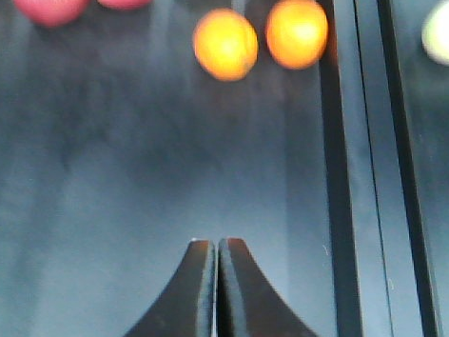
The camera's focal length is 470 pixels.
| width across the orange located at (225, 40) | 8.1 cm. |
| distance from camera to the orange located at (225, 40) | 53.2 cm. |
